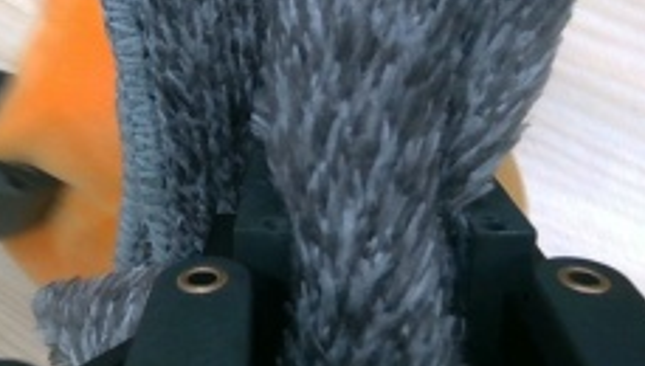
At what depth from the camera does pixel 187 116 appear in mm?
100

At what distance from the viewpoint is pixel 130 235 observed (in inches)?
4.38

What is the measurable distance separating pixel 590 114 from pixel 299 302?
0.617 feet

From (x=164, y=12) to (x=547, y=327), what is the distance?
0.07m

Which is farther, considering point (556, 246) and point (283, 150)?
point (556, 246)

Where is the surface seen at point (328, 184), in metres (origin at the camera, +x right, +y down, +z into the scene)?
(0.001, 0.000, 0.075)

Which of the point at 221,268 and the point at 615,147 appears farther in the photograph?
the point at 615,147

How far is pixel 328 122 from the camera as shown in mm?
75

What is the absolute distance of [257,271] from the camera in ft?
0.26

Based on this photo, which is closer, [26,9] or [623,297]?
[623,297]

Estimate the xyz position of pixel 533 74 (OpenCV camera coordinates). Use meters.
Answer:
(0.028, -0.015, 0.082)

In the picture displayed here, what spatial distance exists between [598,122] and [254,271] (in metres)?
0.19

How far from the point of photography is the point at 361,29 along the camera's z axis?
2.87 inches

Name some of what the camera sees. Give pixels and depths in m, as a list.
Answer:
- cloth (373, 18): 0.073 m

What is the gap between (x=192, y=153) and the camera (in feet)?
0.34

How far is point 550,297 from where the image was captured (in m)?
0.07

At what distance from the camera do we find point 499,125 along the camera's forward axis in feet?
0.27
